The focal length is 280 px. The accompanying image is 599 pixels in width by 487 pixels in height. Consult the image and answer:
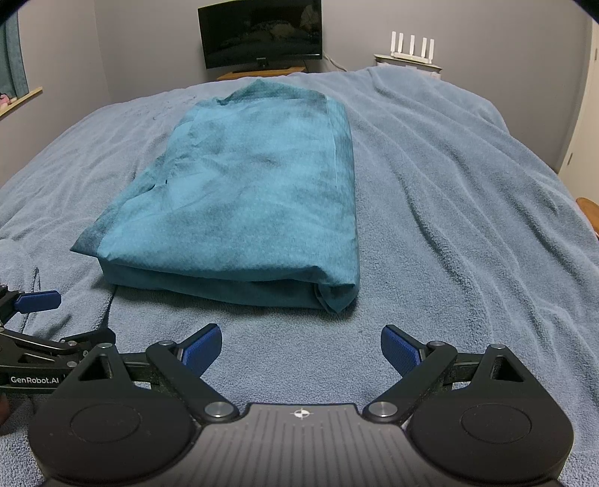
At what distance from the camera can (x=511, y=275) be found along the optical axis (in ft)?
0.864

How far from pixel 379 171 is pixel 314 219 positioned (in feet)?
0.670

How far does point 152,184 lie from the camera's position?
1.032 ft

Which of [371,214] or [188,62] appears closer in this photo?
[371,214]

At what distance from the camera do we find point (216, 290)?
0.875 ft

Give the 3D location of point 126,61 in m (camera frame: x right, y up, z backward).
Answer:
(-1.453, 1.636, -1.564)

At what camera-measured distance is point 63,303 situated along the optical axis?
0.271 metres

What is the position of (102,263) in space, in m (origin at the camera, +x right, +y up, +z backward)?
(-0.219, -0.002, -0.256)

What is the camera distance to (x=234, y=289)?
0.265m

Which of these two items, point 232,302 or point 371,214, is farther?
point 371,214

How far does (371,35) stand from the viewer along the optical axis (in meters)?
1.376

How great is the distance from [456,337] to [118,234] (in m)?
0.350

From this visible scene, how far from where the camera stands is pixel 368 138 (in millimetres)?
465

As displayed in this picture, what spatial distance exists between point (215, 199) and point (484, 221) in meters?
0.337

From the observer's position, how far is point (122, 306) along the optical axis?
277 mm

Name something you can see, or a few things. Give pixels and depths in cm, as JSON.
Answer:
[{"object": "white router", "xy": [411, 45], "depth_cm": 136.2}, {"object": "dark monitor", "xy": [260, 36], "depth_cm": 132.9}]

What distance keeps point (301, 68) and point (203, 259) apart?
1.752m

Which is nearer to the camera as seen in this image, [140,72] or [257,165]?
[257,165]
